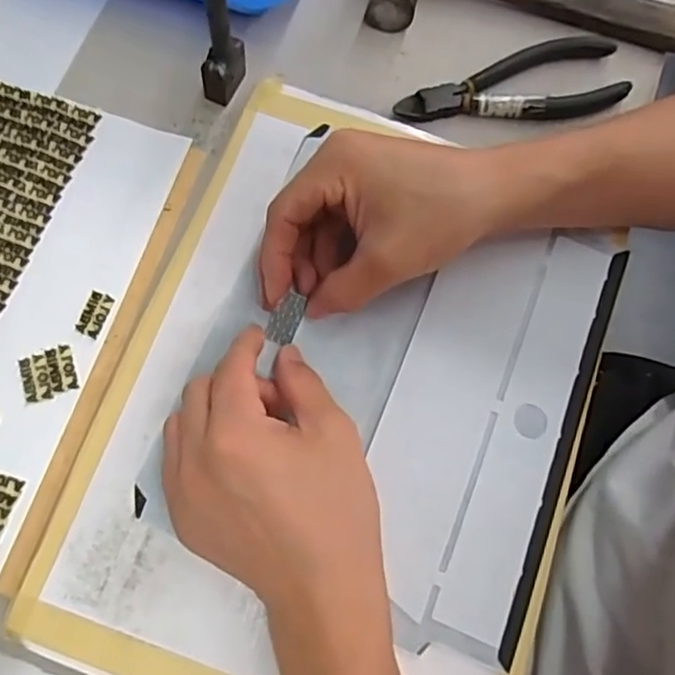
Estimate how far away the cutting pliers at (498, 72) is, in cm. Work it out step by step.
Opposite edges: (406, 120), (628, 81)
Actual span across the view ≈ 14.7 cm
Span in pixels = √((628 − 406)² + (120 − 81)²) = 225 px
Focal length ≈ 620 px
Depth = focal length × actual span ÷ span in pixels = 620 × 14.7 ÷ 225 = 40.5 cm
